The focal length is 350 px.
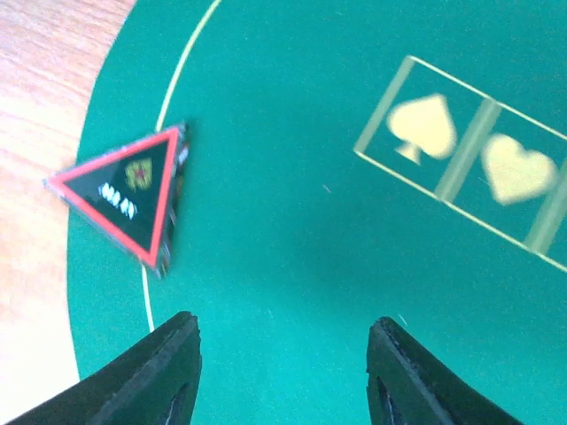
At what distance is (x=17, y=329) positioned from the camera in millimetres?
155

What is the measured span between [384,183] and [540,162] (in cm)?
7.2

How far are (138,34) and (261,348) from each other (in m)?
0.160

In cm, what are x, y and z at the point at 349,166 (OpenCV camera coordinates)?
(3.0, -2.0, 15.8)

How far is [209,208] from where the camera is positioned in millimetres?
158

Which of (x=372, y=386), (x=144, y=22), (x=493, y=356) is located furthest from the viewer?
(x=144, y=22)

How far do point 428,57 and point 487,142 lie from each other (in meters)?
0.049

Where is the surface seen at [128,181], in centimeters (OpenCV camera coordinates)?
(-6.7, -1.3, 14.9)

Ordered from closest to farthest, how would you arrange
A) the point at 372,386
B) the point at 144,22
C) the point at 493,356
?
the point at 372,386
the point at 493,356
the point at 144,22

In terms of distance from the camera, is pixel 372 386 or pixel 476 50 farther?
pixel 476 50

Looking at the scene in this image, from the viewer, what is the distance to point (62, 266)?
0.519 ft

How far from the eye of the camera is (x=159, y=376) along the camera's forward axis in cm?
6.7

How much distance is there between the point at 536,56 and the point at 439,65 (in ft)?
0.150

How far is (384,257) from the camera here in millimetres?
153

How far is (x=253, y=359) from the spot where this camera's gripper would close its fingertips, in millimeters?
64

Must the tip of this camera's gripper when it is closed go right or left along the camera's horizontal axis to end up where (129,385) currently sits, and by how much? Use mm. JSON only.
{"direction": "left", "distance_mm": 27}

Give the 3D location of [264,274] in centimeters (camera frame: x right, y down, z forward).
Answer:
(-0.9, 2.8, 15.3)

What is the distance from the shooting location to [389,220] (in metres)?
0.155

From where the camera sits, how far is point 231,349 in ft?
0.493

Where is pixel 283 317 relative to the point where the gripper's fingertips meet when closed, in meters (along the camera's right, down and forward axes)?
(-0.001, 0.012, 0.056)

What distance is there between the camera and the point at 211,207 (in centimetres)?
15.8

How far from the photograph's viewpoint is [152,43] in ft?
0.551

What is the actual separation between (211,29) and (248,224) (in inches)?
3.82

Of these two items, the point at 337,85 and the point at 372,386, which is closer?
the point at 372,386

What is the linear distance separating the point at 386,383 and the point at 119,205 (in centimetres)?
12.4

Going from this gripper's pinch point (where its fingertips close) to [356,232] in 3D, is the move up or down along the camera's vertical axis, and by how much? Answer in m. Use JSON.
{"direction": "up", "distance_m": 0.025}
